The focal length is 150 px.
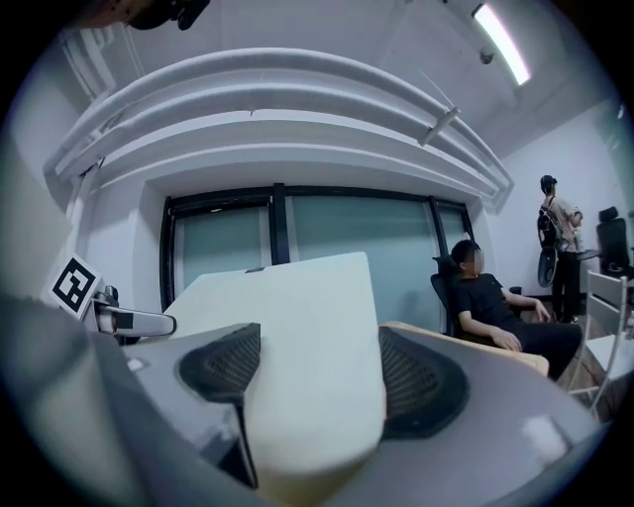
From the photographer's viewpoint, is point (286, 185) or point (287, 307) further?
point (286, 185)

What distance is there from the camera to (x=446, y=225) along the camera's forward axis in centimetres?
157.7

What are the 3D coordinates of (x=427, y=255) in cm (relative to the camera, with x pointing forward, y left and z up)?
(142.3, -120.5, -2.8)

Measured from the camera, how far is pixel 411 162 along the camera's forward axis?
1.13 m

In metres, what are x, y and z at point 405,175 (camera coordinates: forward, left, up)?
(1.089, -0.756, 0.666)

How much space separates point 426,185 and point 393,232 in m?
0.62

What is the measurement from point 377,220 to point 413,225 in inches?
18.88

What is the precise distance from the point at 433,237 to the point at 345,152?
54.04 inches

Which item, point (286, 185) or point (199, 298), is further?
point (286, 185)

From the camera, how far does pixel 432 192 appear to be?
1.40m

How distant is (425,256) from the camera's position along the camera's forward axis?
1.41 meters

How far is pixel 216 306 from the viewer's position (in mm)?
133

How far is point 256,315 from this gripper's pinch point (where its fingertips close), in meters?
0.05

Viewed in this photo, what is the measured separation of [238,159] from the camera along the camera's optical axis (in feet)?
2.52

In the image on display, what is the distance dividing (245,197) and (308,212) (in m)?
0.51

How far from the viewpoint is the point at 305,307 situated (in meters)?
0.11

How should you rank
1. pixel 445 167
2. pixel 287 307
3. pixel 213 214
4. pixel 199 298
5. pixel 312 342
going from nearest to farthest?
pixel 312 342 → pixel 287 307 → pixel 199 298 → pixel 213 214 → pixel 445 167

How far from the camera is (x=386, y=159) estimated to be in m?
1.04

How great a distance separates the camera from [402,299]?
1.27 meters

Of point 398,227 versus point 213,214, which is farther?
point 398,227

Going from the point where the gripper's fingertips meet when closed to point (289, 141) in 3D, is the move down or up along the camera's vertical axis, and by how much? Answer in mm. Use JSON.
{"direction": "up", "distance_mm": 820}

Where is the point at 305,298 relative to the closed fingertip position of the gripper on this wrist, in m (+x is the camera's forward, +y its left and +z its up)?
(0.013, 0.003, 0.016)

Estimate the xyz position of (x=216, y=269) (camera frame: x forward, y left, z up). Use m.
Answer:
(0.965, 0.732, -0.119)

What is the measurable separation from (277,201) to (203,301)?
1.01m

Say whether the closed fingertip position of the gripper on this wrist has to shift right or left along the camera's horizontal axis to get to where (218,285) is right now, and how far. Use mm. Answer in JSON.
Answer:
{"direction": "left", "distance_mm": 109}

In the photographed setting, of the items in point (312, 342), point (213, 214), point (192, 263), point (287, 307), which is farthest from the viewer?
point (213, 214)

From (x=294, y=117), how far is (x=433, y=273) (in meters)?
1.91
